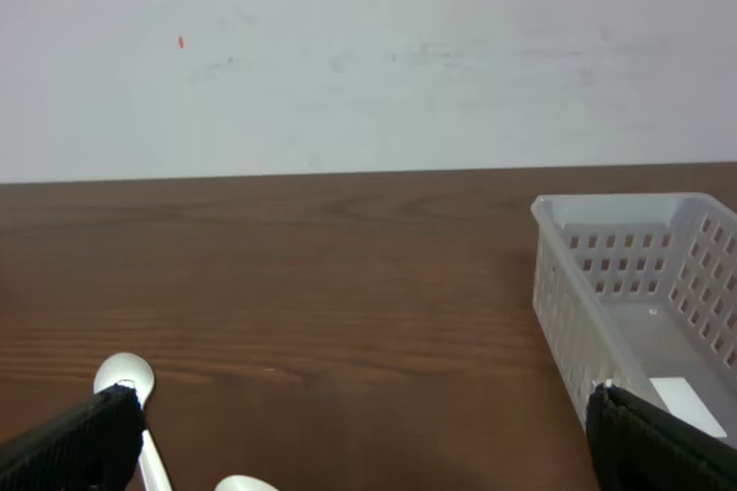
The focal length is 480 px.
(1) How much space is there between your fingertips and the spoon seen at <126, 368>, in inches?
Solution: 11.5 in.
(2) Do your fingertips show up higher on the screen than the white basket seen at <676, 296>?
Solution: No.
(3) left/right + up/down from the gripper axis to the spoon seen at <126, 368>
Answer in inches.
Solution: 6.4 in to the left / 6.0 in down.
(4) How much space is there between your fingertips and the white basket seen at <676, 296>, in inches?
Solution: 13.9 in.
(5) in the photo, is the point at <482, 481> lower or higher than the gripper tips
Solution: Lower.
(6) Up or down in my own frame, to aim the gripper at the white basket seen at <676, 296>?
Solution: Down.
